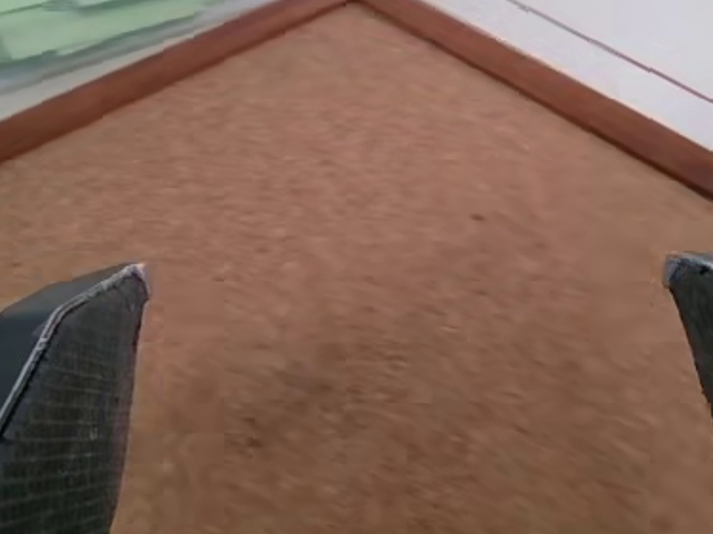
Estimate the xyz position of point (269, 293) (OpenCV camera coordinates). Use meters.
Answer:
(-0.022, 0.006, 0.184)

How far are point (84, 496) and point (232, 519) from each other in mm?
72

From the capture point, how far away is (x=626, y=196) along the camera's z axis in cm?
21.4

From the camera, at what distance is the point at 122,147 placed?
0.227 metres

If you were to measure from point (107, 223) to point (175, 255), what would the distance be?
25 millimetres

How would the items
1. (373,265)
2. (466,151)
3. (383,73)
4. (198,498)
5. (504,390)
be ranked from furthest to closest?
(383,73), (466,151), (373,265), (504,390), (198,498)

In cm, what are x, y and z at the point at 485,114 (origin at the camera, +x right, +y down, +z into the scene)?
(4.2, -4.9, 24.1)

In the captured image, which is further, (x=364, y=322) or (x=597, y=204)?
(x=597, y=204)

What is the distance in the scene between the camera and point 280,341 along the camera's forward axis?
6.84 inches

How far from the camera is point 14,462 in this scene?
6.2cm

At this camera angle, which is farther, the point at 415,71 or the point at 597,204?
the point at 415,71

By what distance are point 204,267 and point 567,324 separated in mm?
91

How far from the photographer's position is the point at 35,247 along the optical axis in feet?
0.642

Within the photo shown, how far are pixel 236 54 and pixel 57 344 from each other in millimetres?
212

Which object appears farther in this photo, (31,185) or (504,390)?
(31,185)

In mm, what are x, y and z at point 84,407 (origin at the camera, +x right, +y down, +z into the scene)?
(-28, 15, 77)

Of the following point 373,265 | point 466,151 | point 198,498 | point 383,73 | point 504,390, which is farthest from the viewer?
point 383,73

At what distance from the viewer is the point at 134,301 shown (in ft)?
0.323

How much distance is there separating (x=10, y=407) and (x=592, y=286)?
0.155 metres

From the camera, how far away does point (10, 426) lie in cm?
6.2

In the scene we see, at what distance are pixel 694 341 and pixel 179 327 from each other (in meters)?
0.115

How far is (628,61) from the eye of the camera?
0.944ft

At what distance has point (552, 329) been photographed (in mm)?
179
